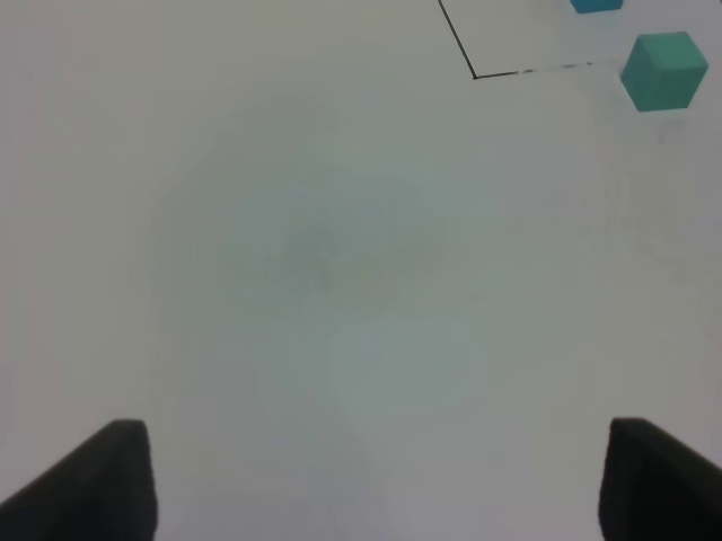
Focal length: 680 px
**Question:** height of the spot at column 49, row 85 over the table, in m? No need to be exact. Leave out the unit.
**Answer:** 0.00

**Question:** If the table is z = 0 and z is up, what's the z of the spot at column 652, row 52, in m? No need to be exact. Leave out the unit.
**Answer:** 0.04

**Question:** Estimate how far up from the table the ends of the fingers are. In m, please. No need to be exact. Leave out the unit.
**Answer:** 0.23

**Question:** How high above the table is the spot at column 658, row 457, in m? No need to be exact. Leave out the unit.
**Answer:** 0.25

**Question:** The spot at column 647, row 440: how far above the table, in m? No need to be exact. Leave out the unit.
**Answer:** 0.25

